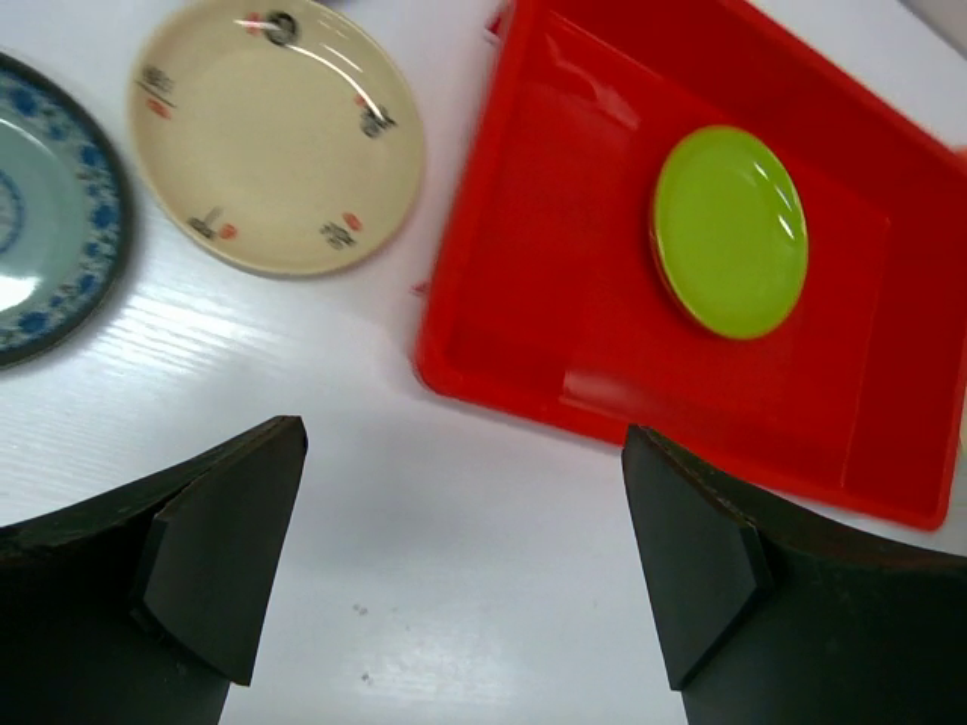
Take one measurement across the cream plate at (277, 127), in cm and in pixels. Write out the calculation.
Actual size ≈ 14.9 cm
Edges: (133, 137), (422, 137)
Size in pixels = 422 - 133 = 289 px
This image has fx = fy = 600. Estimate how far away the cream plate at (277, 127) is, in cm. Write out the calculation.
Depth = focal length · actual size / size in pixels = 600 · 14.9 / 289 = 30.9 cm
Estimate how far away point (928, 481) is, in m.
0.450
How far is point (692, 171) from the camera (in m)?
0.419
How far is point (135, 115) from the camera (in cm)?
28.7
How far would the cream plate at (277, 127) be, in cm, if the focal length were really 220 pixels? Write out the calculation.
Depth = focal length · actual size / size in pixels = 220 · 14.9 / 289 = 11.3 cm
